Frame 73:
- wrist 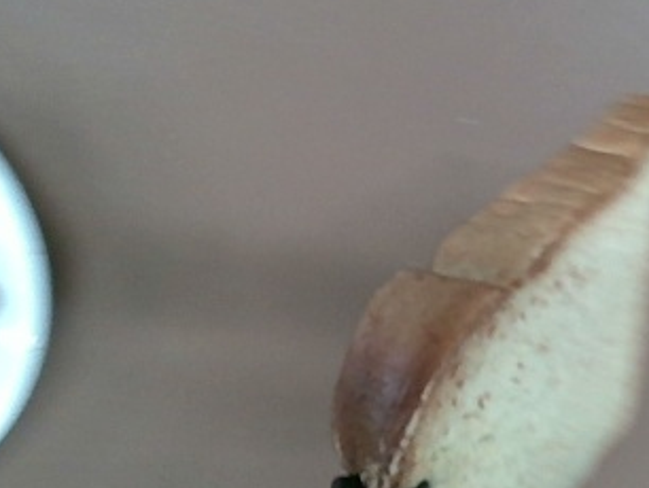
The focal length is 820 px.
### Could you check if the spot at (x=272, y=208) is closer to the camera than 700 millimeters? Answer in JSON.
{"answer": true}

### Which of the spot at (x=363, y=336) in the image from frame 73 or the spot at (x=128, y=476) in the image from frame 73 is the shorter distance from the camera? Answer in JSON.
{"answer": "spot at (x=363, y=336) in the image from frame 73"}

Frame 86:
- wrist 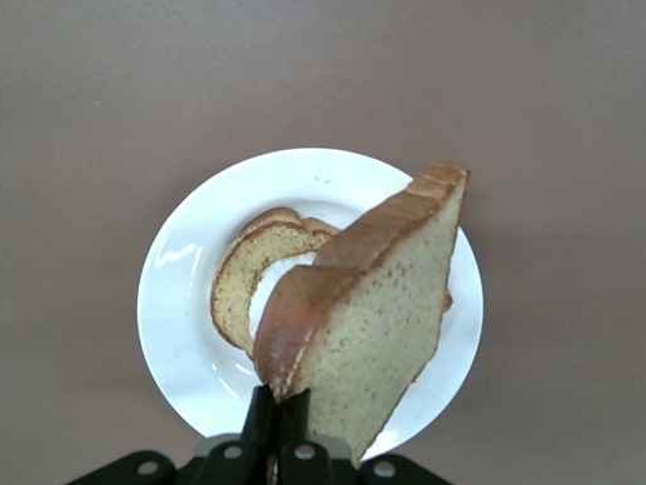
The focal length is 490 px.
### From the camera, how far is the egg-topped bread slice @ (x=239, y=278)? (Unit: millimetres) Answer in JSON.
{"answer_mm": 322}

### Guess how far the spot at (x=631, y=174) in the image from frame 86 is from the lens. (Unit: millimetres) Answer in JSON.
{"answer_mm": 337}

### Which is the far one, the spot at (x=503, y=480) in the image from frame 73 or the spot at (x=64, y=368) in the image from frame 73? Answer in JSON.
{"answer": "spot at (x=64, y=368) in the image from frame 73"}

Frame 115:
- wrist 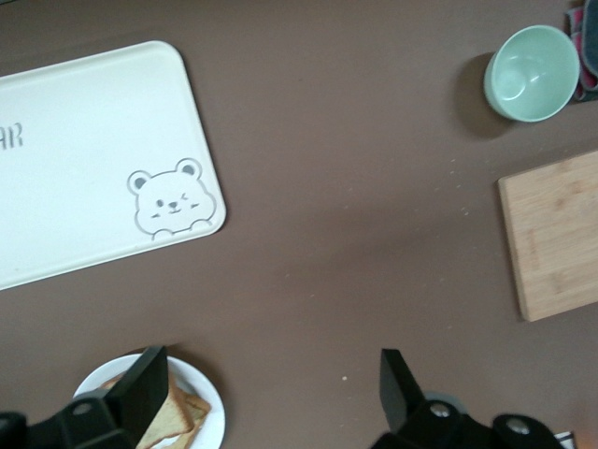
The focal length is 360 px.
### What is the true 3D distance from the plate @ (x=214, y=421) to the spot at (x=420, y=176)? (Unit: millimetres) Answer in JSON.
{"answer_mm": 492}

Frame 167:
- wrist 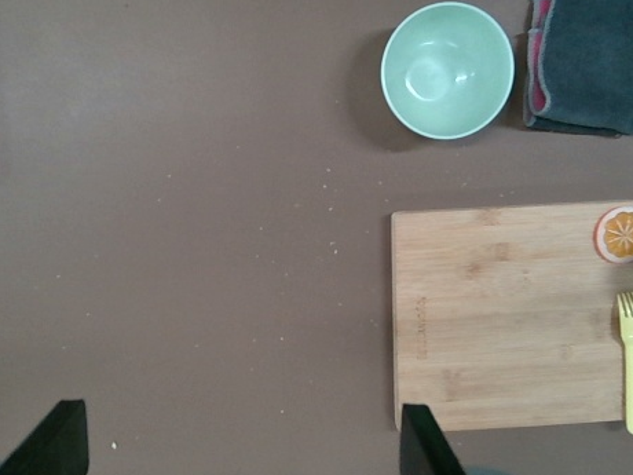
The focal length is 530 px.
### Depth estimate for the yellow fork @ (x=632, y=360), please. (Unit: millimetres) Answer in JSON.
{"answer_mm": 582}

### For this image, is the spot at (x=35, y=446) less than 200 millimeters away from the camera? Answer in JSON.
{"answer": true}

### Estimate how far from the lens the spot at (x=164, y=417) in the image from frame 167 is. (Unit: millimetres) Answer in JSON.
{"answer_mm": 575}

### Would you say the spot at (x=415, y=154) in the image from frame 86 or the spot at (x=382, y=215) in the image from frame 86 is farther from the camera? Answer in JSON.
{"answer": "spot at (x=415, y=154) in the image from frame 86"}

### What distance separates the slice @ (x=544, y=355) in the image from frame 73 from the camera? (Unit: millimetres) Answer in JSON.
{"answer_mm": 169}

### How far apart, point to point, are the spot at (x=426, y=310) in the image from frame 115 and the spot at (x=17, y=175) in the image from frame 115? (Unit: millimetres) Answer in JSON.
{"answer_mm": 633}

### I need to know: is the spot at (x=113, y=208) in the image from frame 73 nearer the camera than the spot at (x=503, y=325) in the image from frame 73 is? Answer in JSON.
{"answer": false}

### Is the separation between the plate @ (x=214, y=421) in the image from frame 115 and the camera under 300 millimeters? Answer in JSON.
{"answer": false}

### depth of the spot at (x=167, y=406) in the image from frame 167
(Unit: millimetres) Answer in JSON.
{"answer_mm": 573}

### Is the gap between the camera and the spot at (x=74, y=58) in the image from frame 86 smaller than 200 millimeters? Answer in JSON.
{"answer": false}

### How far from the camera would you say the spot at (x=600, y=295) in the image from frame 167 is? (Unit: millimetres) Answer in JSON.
{"answer_mm": 569}

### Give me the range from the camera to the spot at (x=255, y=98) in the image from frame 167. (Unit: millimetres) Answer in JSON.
{"answer_mm": 524}

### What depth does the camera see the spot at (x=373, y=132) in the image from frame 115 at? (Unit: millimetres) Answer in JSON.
{"answer_mm": 525}

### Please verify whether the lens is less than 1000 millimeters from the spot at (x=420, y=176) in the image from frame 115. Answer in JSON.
{"answer": true}

